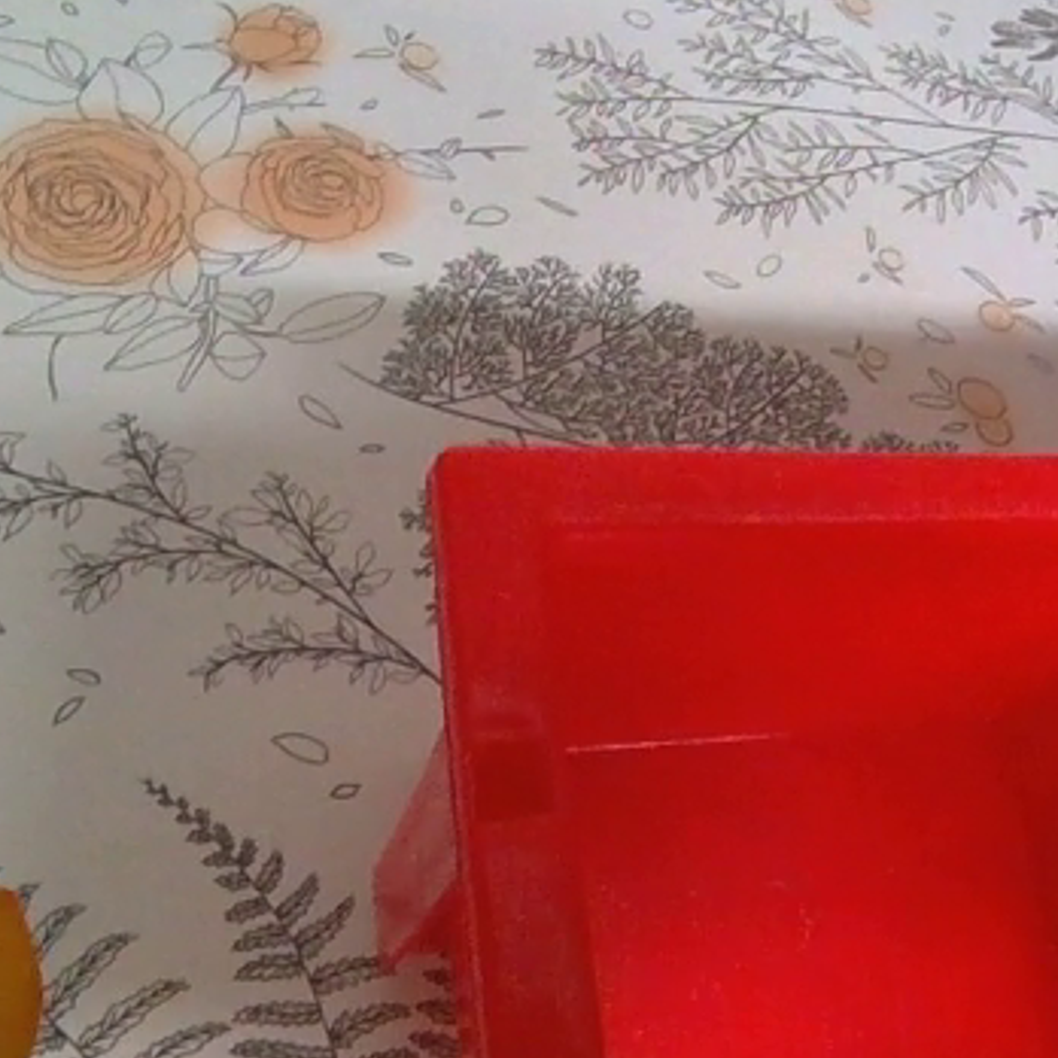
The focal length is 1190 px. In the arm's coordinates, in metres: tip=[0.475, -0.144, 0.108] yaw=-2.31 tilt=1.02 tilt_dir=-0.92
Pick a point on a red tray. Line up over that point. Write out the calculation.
Red tray: at (849, 791)
Going straight down, the gripper lands at: (600, 952)
Offset right in the image ≈ 0.061 m
Offset up in the image ≈ 0.040 m
Image right, in the arm's axes = (cos(yaw), sin(yaw)) = (cos(-2.31), sin(-2.31)) = (-0.674, -0.739)
Image up, in the arm's axes = (-sin(yaw), cos(yaw)) = (0.739, -0.674)
Move = offset right × image right + offset up × image up = 0.061 × (-0.674, -0.739) + 0.040 × (0.739, -0.674) = (-0.012, -0.072) m
Target = tip + move = (0.475, -0.144) + (-0.012, -0.072) = (0.463, -0.216) m
Distance to move = √((-0.012)² + (-0.072)²) = 0.073 m
Lined up before moving (within 0.02 m)? 0.073 ≥ 0.02, so no
